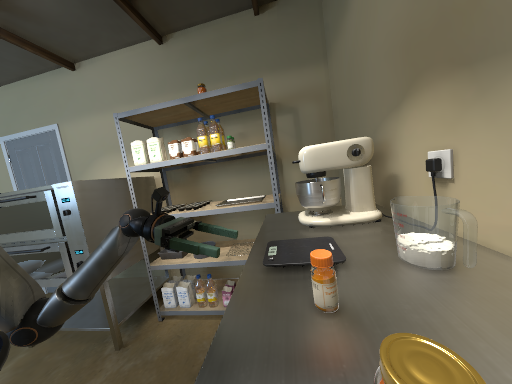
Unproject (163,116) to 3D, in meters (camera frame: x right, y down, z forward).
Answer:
(-0.821, -0.670, 1.620)

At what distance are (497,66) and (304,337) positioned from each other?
665 millimetres

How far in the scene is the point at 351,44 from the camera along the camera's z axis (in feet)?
3.487

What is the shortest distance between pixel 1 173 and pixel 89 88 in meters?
1.704

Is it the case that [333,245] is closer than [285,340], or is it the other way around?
[285,340]

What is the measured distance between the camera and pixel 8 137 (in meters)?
2.190

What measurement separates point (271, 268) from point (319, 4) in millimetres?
2093

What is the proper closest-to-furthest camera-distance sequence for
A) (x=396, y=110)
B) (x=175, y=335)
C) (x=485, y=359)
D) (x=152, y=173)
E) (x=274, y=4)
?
(x=485, y=359) < (x=396, y=110) < (x=175, y=335) < (x=274, y=4) < (x=152, y=173)

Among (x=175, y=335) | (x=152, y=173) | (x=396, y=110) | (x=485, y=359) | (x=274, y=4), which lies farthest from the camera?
(x=152, y=173)

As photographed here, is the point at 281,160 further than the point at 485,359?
Yes

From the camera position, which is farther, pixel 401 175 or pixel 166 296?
pixel 166 296

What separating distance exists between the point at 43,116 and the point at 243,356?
126.71 inches

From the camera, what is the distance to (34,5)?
1.321 m

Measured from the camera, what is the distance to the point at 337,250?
51.2 cm

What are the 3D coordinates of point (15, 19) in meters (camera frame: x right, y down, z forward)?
(-1.843, -1.322, 1.399)

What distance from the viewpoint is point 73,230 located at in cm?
124.2

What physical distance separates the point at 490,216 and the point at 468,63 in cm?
37.3

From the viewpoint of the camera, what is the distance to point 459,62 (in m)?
0.463

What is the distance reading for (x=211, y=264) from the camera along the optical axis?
1468mm

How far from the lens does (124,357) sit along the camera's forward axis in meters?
1.320

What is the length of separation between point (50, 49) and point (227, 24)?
66.46 inches

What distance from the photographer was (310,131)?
1651 millimetres

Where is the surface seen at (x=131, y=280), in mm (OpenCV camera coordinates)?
(-1404, 998, 2059)
